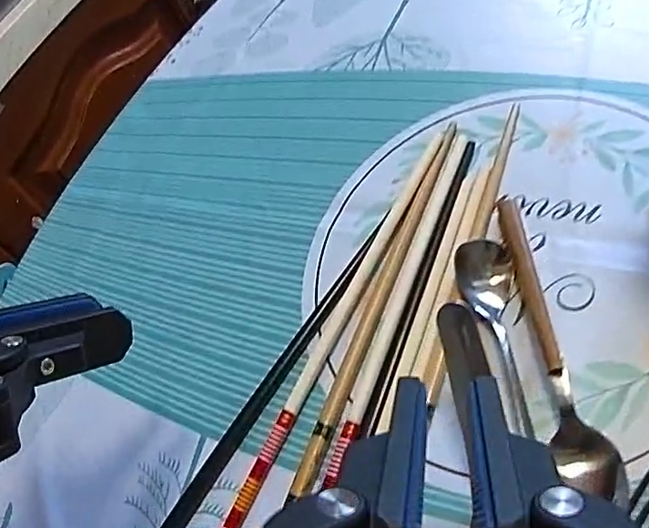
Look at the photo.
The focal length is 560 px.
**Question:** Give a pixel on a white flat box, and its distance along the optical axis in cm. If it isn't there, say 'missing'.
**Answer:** missing

**Question:** depth from camera for pixel (605, 168)
**Answer:** approx. 21.6 centimetres

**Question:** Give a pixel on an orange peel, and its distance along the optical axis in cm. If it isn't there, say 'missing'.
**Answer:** missing

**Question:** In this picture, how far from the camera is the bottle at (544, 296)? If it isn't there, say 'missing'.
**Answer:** missing

